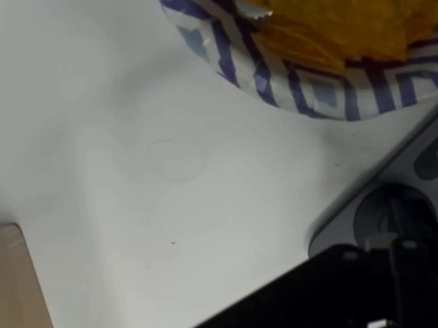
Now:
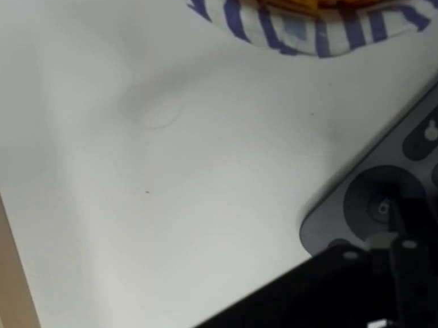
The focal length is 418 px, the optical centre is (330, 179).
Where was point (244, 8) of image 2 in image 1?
[274, 77]
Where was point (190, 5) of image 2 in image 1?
[219, 72]
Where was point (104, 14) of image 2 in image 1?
[129, 70]
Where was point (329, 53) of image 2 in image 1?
[359, 117]
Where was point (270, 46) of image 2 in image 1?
[299, 112]
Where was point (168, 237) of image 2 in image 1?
[193, 285]
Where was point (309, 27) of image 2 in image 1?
[339, 93]
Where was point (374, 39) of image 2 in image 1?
[403, 104]
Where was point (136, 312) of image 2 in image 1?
out of view
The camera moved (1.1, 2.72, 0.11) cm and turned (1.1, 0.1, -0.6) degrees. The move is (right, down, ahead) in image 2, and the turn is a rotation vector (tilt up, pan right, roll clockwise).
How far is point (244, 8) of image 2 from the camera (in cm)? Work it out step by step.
Match in image 1: (274, 77)
Lens distortion: small
With the camera's turn undone = (274, 77) rotated by (-1.1, -0.1, 0.6) degrees = (275, 85)
Parallax in y = 85 − 8 = 77 px
Pixels from centre = 85 − 179 = -94 px
Depth = (focal length × move down − pixels from centre × move ahead) ÷ parallax = (418 × 2.72 − (-94) × 0.11) ÷ 77 = (1136.96 − (-10.34)) ÷ 77 = 1147.3 ÷ 77 = 14.9 cm
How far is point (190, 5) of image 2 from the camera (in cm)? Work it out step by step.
Match in image 1: (219, 72)
Lens distortion: small
With the camera's turn undone = (219, 72) rotated by (-1.1, -0.1, 0.6) degrees = (220, 79)
Parallax in y = 79 − 5 = 74 px
Pixels from centre = 79 − 179 = -100 px
Depth = (focal length × move down − pixels from centre × move ahead) ÷ parallax = (418 × 2.72 − (-100) × 0.11) ÷ 74 = (1136.96 − (-11)) ÷ 74 = 1147.96 ÷ 74 = 15.5 cm
